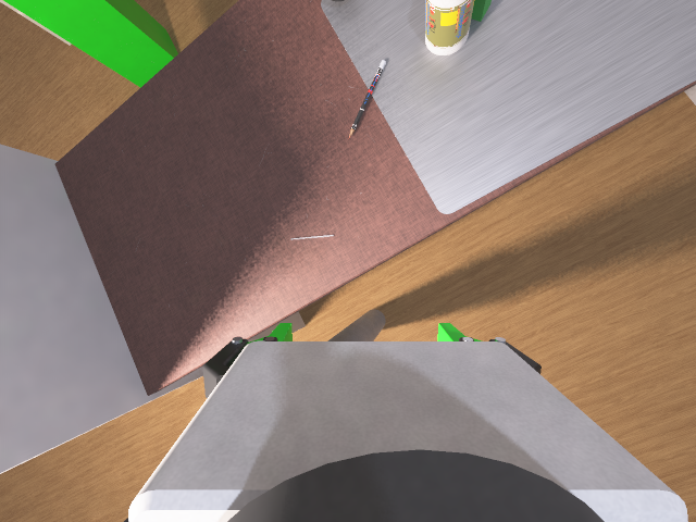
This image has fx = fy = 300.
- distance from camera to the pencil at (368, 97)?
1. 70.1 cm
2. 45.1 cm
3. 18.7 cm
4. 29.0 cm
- 2
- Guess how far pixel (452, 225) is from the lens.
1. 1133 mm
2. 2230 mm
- 1
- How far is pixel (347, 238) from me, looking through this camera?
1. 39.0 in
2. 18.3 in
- 2
